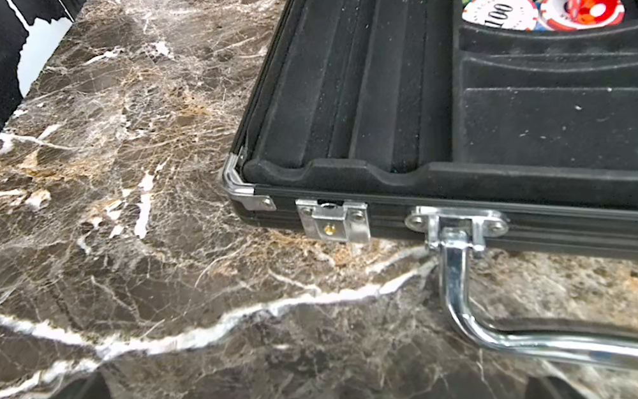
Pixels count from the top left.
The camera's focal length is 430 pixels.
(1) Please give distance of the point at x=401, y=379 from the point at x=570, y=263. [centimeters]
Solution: That's roughly 7.8 centimeters.
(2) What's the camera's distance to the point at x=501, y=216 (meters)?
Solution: About 0.151 meters.
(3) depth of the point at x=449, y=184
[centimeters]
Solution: The point at x=449, y=184 sits about 15.6 centimeters away.
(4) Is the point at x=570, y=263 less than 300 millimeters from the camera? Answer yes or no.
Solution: Yes
